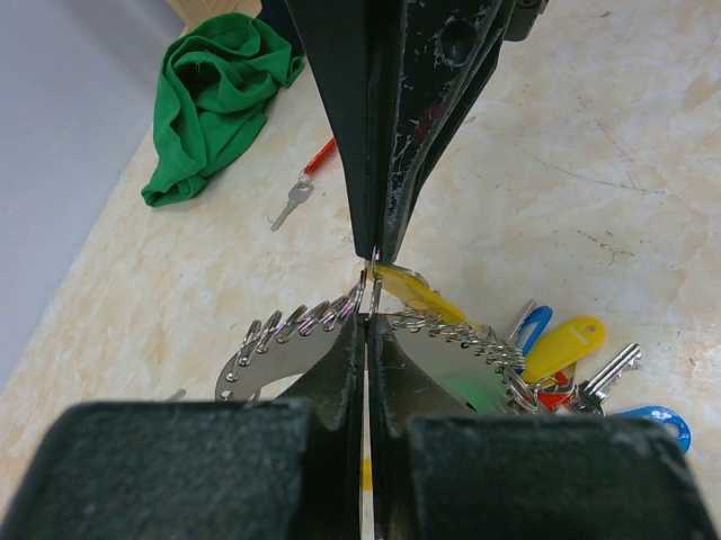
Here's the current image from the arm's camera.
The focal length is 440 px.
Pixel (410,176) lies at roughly 11.8cm from the camera.
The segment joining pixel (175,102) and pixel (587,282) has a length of 41.6cm.
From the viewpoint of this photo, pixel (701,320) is 19.6cm away.
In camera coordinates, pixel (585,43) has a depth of 31.2cm.
